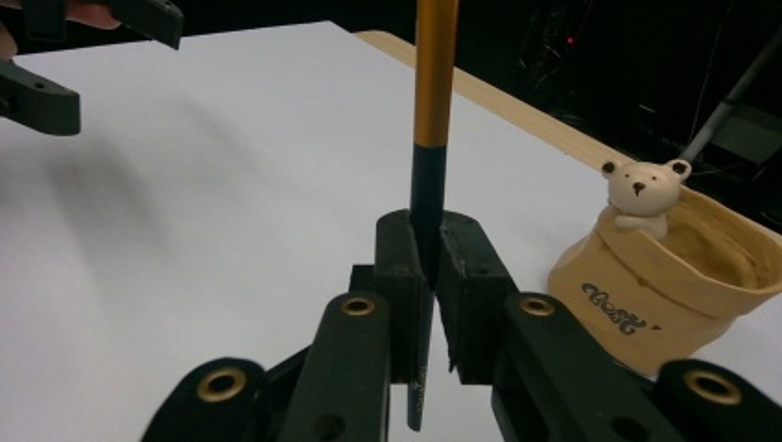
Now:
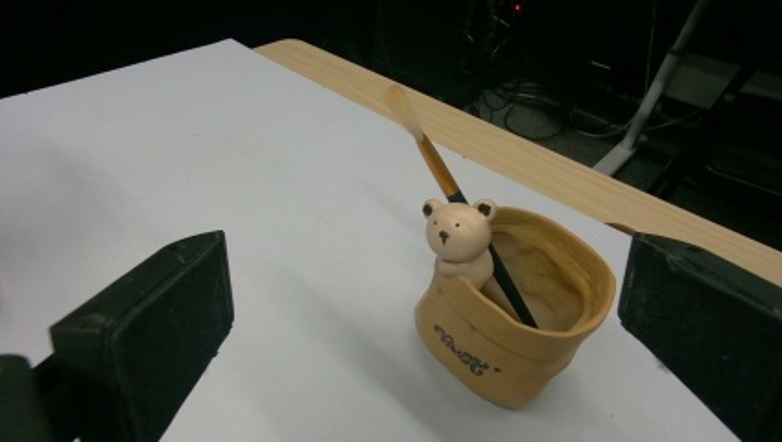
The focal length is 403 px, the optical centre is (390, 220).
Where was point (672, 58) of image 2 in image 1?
[725, 106]
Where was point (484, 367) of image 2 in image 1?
[639, 325]
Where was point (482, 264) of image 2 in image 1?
[660, 223]
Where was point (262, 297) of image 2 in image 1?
hidden
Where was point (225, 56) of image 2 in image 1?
[327, 35]
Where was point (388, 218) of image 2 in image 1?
[502, 195]
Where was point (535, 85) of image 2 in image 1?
[577, 118]
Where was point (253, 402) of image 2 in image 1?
hidden
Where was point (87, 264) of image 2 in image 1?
[226, 192]
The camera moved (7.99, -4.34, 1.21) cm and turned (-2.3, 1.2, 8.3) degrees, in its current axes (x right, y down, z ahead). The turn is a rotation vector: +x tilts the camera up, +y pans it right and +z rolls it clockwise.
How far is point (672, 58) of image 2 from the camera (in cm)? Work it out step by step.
Match in image 1: (725, 106)
Lens distortion: small
Corrected for the turn = (725, 106) rotated by (2.3, -1.2, -8.3) degrees = (695, 44)
Shift in x = 695 − 672 = 23 px
Pixels from centre = 695 − 390 = 305 px
Depth = (focal length × move right − pixels from centre × move ahead) ÷ shift = (403 × 7.99 − 305 × 1.21) ÷ 23 = (3219.97 − 369.05) ÷ 23 = 2850.92 ÷ 23 = 124.0 cm
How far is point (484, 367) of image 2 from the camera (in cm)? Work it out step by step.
Match in image 1: (639, 325)
Lens distortion: small
Corrected for the turn = (639, 325) rotated by (2.3, -1.2, -8.3) degrees = (637, 271)
Shift in x = 637 − 484 = 153 px
Pixels from centre = 637 − 390 = 247 px
Depth = (focal length × move right − pixels from centre × move ahead) ÷ shift = (403 × 7.99 − 247 × 1.21) ÷ 153 = (3219.97 − 298.87) ÷ 153 = 2921.1 ÷ 153 = 19.1 cm
